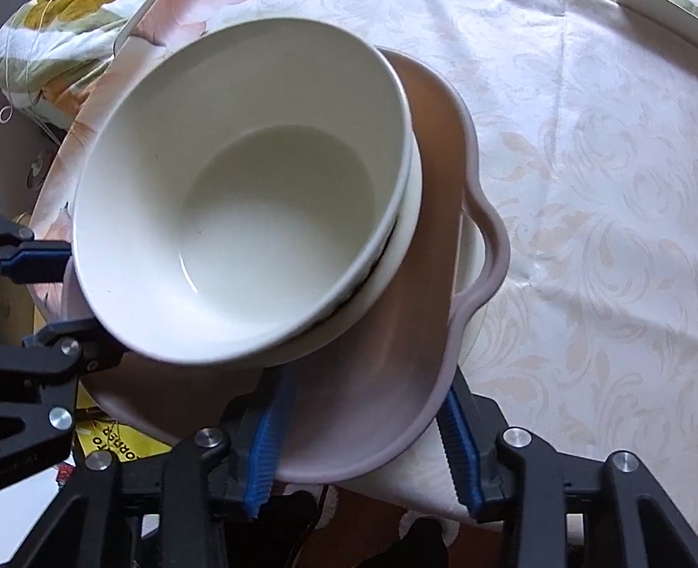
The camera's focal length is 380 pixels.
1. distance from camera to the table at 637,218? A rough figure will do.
Approximately 17 centimeters.
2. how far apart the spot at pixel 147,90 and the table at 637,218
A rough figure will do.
Approximately 25 centimeters.
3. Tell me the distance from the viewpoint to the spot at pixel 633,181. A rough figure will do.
Approximately 18 centimeters.
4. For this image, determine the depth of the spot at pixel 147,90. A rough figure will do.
Approximately 11 centimeters.
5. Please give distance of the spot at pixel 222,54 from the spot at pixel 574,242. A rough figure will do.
Approximately 19 centimeters.
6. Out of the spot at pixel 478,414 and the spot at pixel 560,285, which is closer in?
The spot at pixel 478,414.
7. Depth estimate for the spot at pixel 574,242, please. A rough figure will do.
Approximately 18 centimeters.
